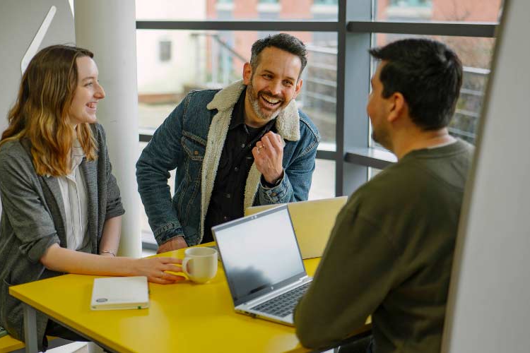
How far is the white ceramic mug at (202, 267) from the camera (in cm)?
204.5
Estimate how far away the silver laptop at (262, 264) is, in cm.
191.8
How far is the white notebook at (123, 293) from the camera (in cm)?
193.8
